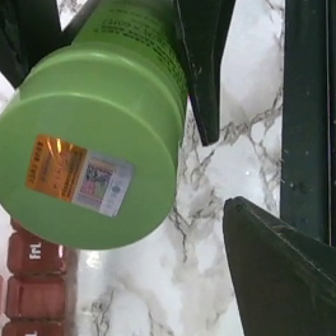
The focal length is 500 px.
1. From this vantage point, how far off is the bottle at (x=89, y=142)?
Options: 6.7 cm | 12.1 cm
12.1 cm
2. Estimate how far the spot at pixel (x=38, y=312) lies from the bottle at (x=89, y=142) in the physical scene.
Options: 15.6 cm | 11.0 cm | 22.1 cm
22.1 cm
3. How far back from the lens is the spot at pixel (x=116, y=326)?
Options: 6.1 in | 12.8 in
12.8 in
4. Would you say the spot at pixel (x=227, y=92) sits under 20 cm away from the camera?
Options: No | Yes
No
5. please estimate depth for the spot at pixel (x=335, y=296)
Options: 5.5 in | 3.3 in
3.3 in
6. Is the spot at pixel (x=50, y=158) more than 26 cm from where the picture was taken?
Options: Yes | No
No
